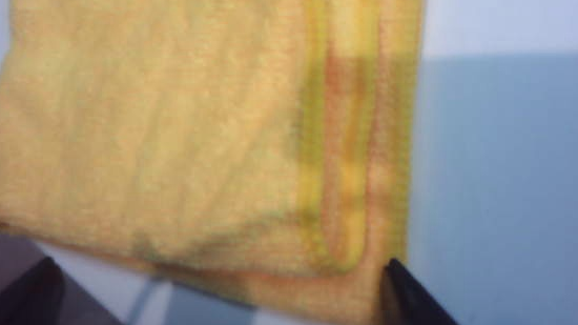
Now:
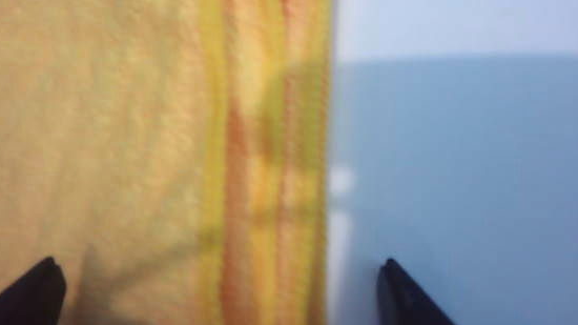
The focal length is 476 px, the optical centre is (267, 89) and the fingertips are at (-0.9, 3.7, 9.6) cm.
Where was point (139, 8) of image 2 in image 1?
out of view
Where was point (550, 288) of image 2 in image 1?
out of view
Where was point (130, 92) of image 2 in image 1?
[226, 35]
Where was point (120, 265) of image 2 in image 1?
[219, 188]
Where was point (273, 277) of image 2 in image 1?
[362, 205]
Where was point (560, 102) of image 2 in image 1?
out of view
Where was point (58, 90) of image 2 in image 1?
[154, 36]
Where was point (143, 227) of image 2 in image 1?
[240, 155]
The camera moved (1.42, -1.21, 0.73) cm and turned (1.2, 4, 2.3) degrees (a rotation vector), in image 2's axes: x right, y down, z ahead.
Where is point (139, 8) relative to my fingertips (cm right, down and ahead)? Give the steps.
Same point in image 1: out of view, so can't triangulate
Estimated depth: about 12.4 cm
Right of the camera = (x - centre x) * depth / focal length = (139 - 267) * 12.4 / 476 = -3.3 cm
Down from the camera = (y - centre y) * depth / focal length = (8 - 89) * 12.4 / 476 = -2.1 cm
From the fingertips = (right, down, depth) - fingertips = (-3.3, -2.1, 12.4) - (-0.9, 3.7, 9.6) = (-2.4, -5.8, 2.8) cm
Between the fingers? no
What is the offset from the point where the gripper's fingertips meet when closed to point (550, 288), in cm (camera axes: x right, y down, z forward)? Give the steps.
Same point in image 1: out of view, so can't triangulate
Estimated depth: about 9.4 cm
Right of the camera = (x - centre x) * depth / focal length = (550 - 267) * 9.4 / 476 = 5.6 cm
Down from the camera = (y - centre y) * depth / focal length = (288 - 89) * 9.4 / 476 = 3.9 cm
From the fingertips = (right, down, depth) - fingertips = (5.6, 3.9, 9.4) - (-0.9, 3.7, 9.6) = (6.5, 0.2, -0.2) cm
Between the fingers? no
